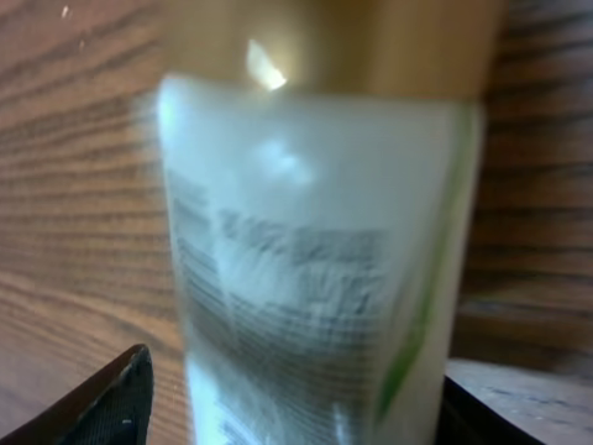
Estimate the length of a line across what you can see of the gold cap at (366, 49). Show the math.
Physical span: about 7.5 cm
Edge pixels: (168, 49), (492, 49)
Span in the image = 492 - 168 = 324 px
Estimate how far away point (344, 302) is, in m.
0.074
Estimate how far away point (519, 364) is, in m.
0.091
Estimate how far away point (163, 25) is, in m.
0.104
